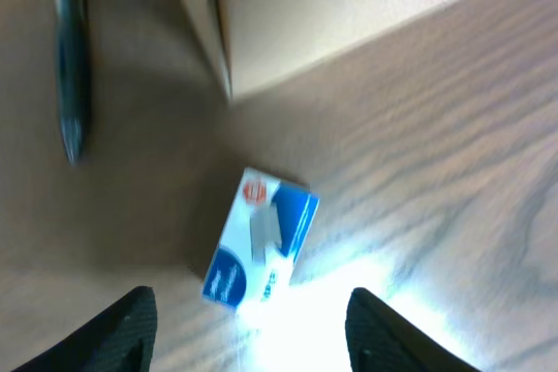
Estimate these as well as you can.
The TCP reaches the dark pen located at x=70, y=84 after a tool-frame translation of 0.07 metres left, 0.05 metres up and 0.06 metres forward.
